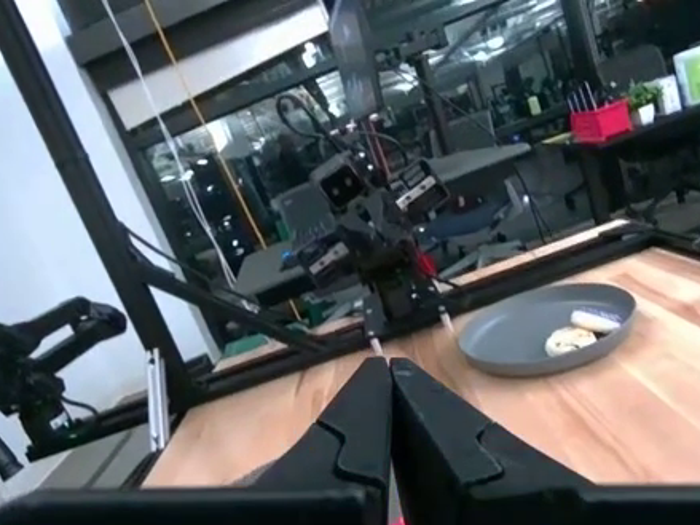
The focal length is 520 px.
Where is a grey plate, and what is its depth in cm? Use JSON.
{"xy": [503, 337], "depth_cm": 61.7}
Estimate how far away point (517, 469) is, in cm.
6.1
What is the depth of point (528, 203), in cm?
342.0
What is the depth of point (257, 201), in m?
3.881
